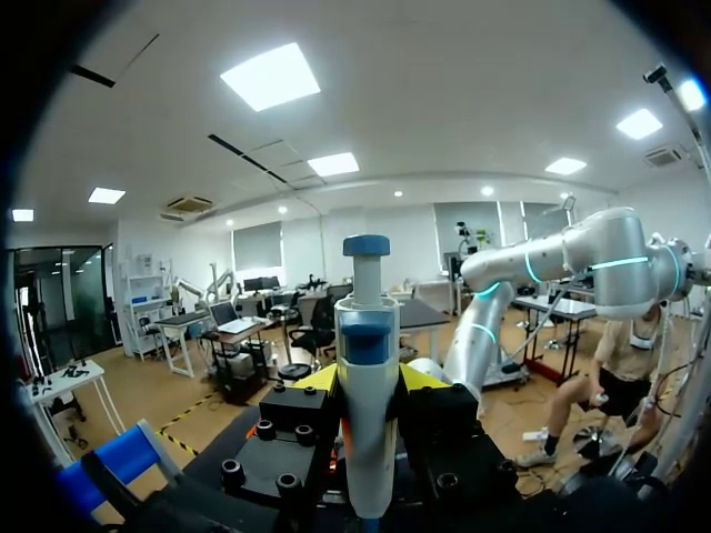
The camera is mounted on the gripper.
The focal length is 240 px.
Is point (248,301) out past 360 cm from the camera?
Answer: yes
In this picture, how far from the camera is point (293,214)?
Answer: 500 cm
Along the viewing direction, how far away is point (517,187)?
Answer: 370 cm
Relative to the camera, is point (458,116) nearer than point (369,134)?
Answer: yes
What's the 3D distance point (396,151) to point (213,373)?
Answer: 366 cm
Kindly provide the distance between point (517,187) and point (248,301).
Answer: 627 cm
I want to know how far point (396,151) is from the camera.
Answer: 270 cm
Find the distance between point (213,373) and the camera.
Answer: 234 cm
